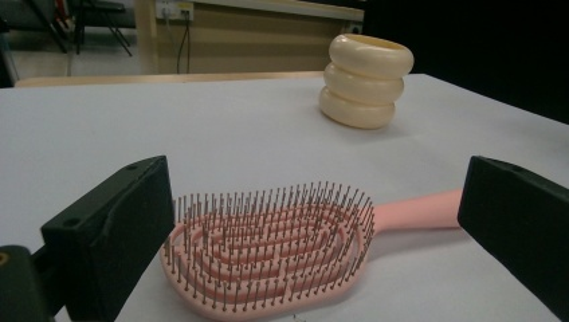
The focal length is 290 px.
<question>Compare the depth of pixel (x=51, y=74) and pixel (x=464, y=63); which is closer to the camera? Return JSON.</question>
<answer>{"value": "pixel (x=464, y=63)"}</answer>
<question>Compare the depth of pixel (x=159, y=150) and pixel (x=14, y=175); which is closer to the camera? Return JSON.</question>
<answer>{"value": "pixel (x=14, y=175)"}</answer>
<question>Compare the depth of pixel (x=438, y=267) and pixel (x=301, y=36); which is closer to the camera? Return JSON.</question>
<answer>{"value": "pixel (x=438, y=267)"}</answer>
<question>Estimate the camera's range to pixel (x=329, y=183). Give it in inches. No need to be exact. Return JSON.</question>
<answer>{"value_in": 10}</answer>
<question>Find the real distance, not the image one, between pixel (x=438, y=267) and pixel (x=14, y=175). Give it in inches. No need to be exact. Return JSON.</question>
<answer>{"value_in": 12}</answer>
